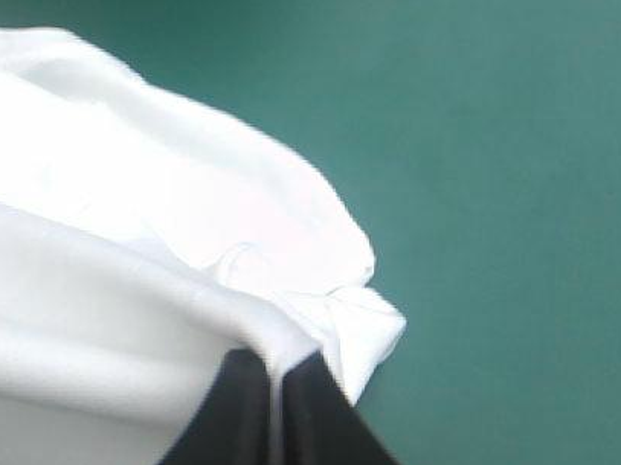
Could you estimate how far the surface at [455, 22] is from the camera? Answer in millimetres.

442

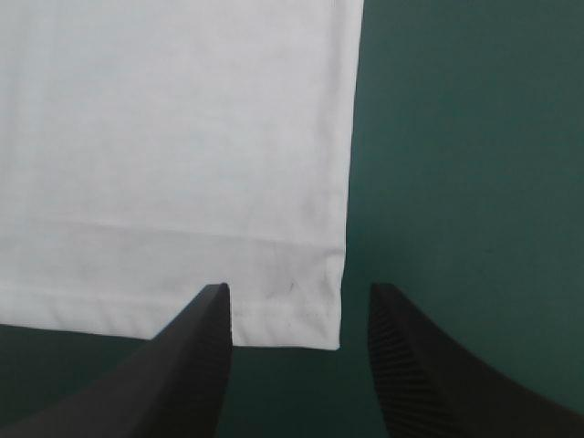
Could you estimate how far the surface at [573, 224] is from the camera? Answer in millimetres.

222

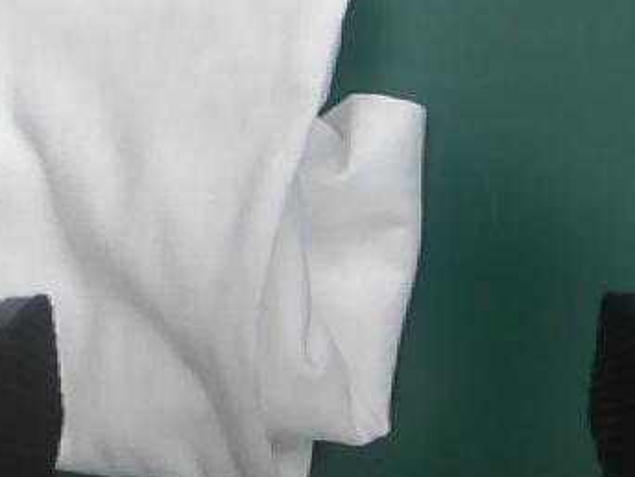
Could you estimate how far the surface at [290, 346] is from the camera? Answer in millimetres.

270

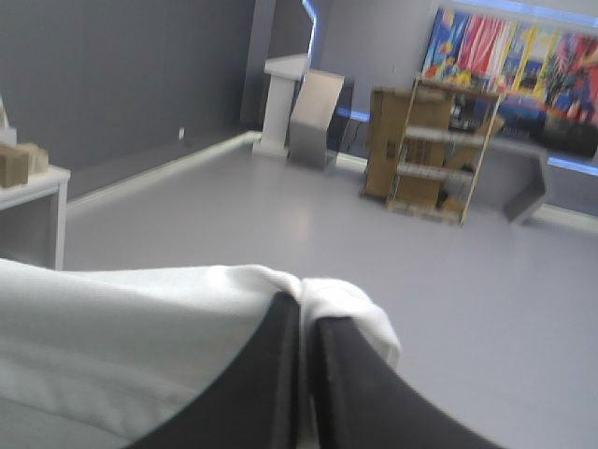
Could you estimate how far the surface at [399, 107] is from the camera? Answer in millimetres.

4891

